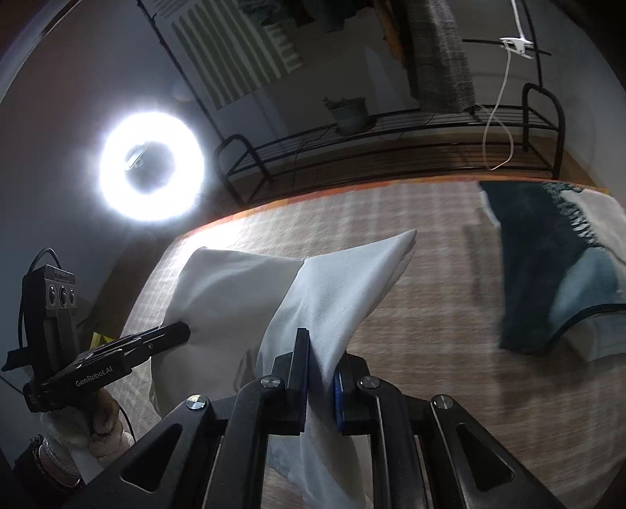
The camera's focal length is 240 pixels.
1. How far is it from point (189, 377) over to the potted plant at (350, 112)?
Straight line: 930 millimeters.
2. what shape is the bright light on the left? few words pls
A round ring
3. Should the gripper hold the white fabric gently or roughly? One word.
Gently
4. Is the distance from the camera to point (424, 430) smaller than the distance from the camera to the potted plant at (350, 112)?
yes
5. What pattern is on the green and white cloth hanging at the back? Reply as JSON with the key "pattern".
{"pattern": "stripes"}
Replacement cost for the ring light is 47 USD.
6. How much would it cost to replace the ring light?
Replacing the ring light would cost 47 USD.
